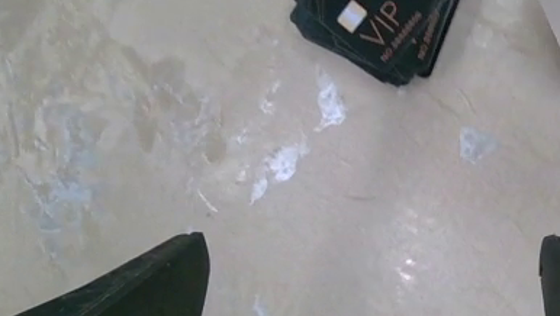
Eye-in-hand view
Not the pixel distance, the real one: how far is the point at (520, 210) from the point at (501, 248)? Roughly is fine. 2 cm
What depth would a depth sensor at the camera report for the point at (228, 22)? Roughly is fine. The point at (228, 22) sits about 31 cm away.
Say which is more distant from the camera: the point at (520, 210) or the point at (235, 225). The point at (235, 225) is the more distant one.
